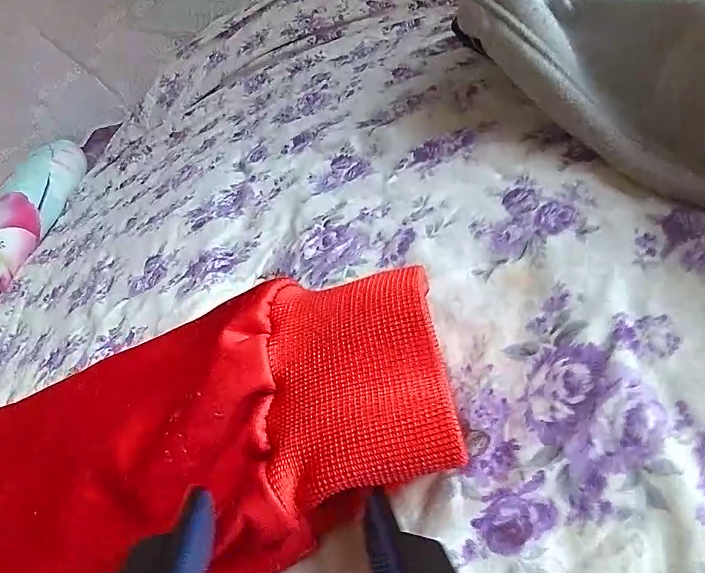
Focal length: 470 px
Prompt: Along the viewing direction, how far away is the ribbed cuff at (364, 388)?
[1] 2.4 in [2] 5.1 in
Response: 2

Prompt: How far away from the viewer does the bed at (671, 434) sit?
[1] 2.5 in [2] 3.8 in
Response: 2

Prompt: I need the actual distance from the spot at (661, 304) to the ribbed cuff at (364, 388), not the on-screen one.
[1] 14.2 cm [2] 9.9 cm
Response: 2

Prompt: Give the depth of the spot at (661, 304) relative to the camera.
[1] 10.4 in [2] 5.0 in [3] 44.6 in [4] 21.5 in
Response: 2

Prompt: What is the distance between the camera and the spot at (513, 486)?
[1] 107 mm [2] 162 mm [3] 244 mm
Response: 1

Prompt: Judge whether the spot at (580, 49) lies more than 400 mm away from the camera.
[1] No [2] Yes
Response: 1

